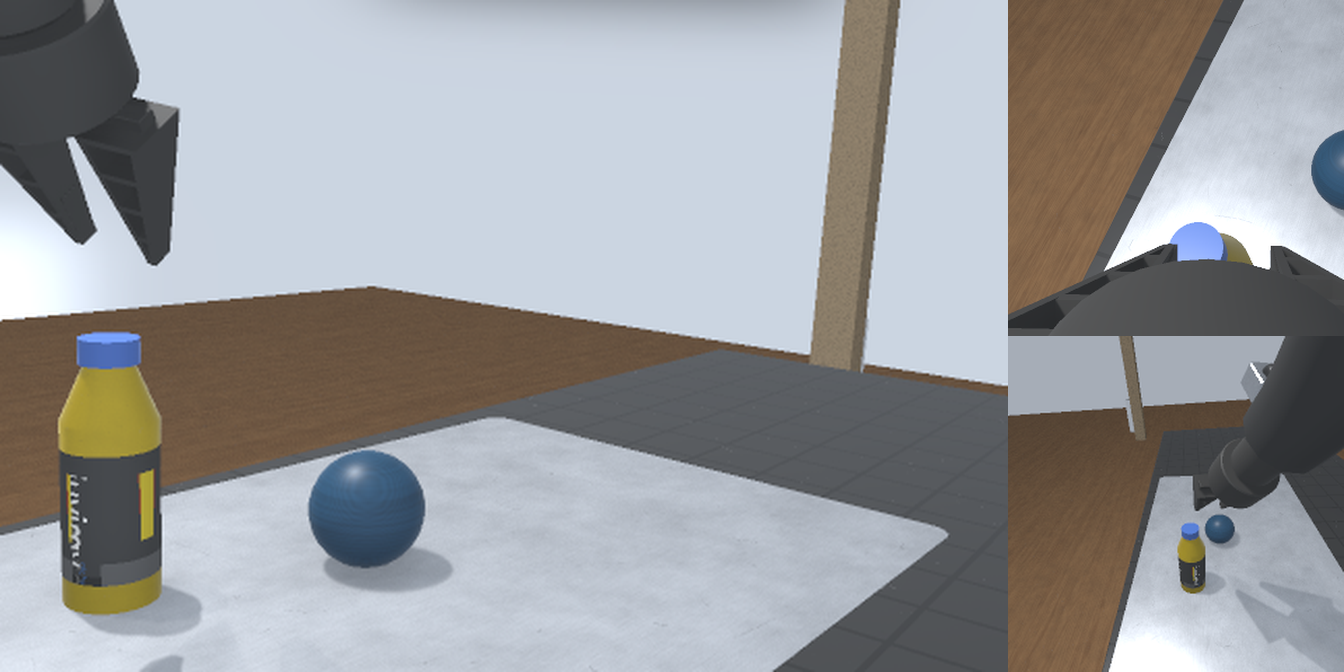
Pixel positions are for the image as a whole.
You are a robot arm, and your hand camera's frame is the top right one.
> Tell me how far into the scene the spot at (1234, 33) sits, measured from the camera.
Roughly 18.9 inches.
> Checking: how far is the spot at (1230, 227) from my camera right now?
Approximately 14.5 inches.
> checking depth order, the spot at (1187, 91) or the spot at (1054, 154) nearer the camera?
That's the spot at (1187, 91).
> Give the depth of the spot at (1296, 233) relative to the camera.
It's roughly 13.7 inches from the lens.
